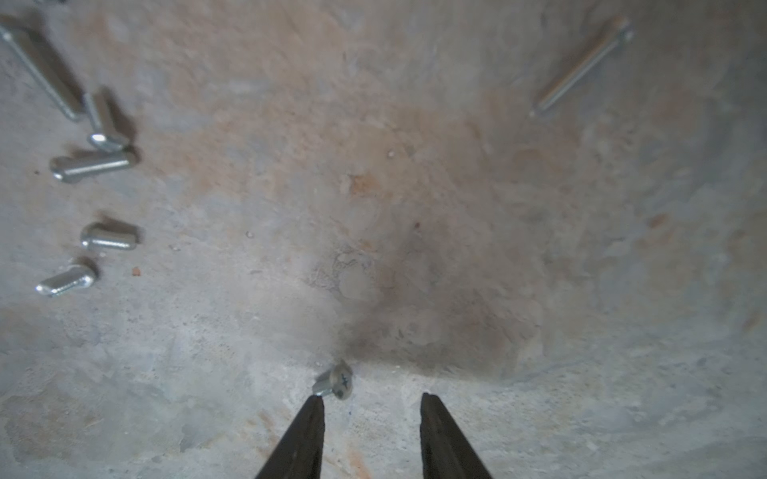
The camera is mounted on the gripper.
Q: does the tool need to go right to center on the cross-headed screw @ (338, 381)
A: no
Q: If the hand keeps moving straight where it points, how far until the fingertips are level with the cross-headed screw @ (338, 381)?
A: 12 millimeters
